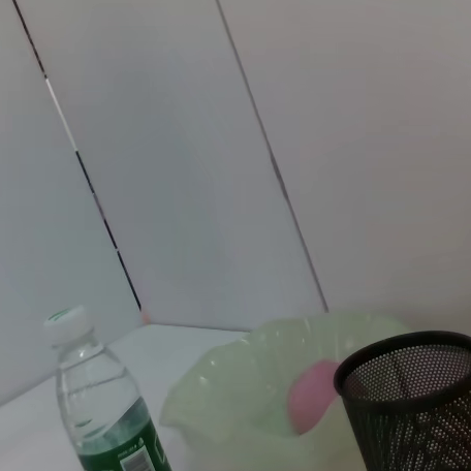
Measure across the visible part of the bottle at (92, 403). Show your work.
Actual size: about 5.8 cm
Opposite edges: (61, 416), (137, 386)
Size in the image = sqrt((137 - 61)^2 + (416 - 386)^2) = 82 px
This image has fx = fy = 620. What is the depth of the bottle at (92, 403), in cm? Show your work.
Depth = focal length * actual size / size in the image = 620 * 5.8 / 82 = 43.9 cm
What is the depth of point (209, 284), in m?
0.83
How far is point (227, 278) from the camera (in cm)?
79.1
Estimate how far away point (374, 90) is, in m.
0.52
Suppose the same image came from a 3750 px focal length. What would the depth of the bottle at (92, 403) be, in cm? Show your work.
Depth = focal length * actual size / size in the image = 3750 * 5.8 / 82 = 265.2 cm
